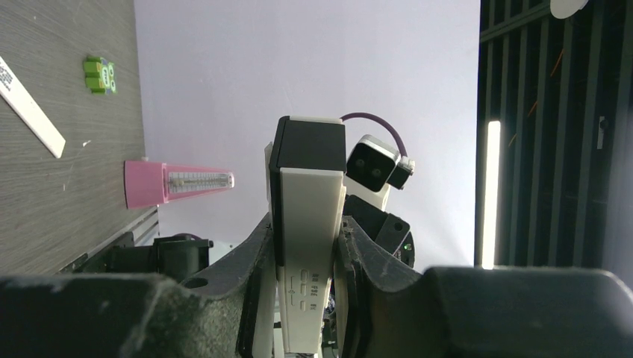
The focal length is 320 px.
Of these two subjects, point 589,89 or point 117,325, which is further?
point 589,89

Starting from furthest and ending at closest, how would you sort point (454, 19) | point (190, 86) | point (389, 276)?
point (454, 19) → point (190, 86) → point (389, 276)

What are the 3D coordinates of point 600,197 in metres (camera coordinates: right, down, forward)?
(1.618, 0.100, 1.818)

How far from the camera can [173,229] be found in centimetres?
81.4

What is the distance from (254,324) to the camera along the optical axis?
0.237ft

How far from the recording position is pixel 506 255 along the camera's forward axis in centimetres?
241.7

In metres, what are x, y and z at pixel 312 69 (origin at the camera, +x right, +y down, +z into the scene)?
(-0.011, -0.288, 0.844)

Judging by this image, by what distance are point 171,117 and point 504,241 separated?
2.494 metres

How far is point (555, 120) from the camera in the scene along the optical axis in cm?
203.2

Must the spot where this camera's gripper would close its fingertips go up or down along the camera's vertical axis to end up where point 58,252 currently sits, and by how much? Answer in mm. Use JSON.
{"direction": "down", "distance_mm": 68}

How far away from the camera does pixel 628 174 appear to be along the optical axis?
1.626 meters

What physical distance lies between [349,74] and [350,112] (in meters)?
0.103

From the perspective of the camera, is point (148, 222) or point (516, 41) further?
point (516, 41)

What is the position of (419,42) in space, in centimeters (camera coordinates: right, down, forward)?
(29.1, -38.5, 90.2)

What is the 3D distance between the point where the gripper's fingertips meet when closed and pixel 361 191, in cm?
16.9

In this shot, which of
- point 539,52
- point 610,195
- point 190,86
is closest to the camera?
point 190,86

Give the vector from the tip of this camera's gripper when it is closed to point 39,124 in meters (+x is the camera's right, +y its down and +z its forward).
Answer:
(-0.303, -0.079, 0.203)

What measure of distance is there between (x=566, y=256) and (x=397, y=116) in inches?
74.28

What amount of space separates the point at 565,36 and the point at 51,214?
2.464 m

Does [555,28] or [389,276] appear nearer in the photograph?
[389,276]

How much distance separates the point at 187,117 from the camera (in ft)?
2.582

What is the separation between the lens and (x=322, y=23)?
835 millimetres

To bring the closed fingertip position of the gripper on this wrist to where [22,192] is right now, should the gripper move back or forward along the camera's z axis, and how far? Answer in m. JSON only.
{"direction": "forward", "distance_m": 0.175}

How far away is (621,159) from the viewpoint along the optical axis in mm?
1644

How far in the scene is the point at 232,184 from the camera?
0.673 metres

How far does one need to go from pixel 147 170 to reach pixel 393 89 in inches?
25.70

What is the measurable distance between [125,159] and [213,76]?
30.0 cm
